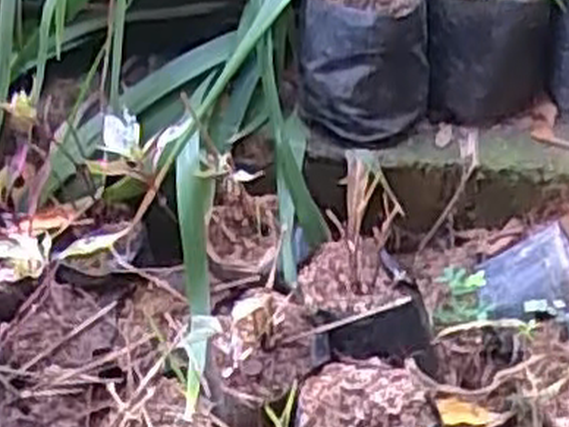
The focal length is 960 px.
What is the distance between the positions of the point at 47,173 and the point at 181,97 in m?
0.149

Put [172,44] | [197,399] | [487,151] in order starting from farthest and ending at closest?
[172,44] → [487,151] → [197,399]

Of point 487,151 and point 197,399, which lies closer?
point 197,399

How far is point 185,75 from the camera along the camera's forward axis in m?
0.961

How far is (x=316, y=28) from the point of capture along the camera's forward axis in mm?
886

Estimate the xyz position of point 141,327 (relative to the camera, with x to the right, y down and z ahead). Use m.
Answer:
(-0.130, 0.104, 0.892)

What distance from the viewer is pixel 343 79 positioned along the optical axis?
90.7 centimetres

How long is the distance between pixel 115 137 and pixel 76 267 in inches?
7.47

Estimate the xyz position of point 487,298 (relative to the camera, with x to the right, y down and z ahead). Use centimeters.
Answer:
(17.6, 7.4, 83.2)

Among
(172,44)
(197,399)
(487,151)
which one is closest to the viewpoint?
(197,399)

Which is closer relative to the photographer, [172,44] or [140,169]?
[140,169]

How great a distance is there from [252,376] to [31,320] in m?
0.243

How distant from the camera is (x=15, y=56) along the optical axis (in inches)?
38.85

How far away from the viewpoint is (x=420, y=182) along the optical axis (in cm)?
93.3

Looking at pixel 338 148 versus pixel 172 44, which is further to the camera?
pixel 172 44

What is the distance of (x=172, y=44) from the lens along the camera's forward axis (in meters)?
1.050

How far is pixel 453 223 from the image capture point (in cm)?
96.0

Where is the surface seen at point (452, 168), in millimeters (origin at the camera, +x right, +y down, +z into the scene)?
(163, -44, 925)

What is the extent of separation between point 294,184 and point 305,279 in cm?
9.9

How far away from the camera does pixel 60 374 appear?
88.2 centimetres

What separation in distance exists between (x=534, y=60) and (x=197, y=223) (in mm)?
356

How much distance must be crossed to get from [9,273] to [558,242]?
49.6cm

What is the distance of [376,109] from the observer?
3.034 ft
